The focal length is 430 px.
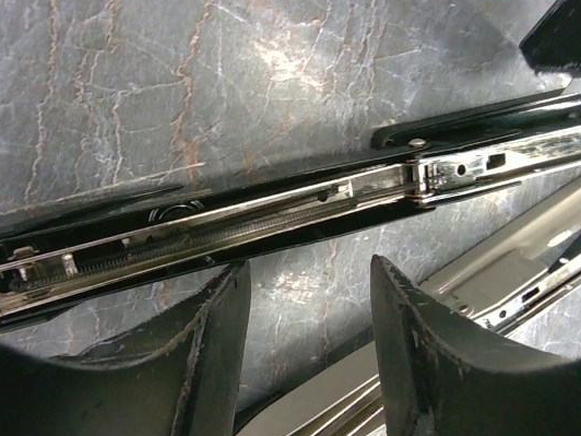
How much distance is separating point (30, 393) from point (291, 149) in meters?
0.124

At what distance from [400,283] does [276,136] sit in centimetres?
6.9

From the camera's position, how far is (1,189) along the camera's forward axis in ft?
0.430

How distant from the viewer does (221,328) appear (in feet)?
0.338

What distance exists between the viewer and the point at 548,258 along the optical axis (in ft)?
0.581

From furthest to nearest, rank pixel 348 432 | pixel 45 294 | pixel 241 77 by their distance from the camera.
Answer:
1. pixel 348 432
2. pixel 241 77
3. pixel 45 294

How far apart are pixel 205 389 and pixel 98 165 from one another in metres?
0.083

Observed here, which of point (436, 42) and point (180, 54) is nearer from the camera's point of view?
point (180, 54)

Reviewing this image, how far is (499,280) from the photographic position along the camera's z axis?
0.575ft

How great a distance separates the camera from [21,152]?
13.0 cm

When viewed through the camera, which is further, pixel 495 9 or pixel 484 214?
pixel 484 214

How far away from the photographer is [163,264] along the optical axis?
0.126 metres

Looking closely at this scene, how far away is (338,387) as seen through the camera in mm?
167

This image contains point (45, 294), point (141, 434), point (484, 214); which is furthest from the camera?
point (484, 214)

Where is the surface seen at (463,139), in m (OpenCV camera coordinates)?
(0.065, -0.029, 0.156)

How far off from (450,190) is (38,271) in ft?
0.425

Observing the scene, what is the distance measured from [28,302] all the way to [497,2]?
7.62 inches

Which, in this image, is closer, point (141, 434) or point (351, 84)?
point (141, 434)

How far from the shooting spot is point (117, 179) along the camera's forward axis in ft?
0.460

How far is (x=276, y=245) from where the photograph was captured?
0.443 ft

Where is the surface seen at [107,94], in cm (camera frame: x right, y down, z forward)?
(-5.6, -3.8, 13.3)

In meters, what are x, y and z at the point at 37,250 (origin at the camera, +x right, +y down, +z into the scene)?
(-0.065, 0.008, 0.114)

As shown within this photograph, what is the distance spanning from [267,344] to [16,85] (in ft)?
0.398
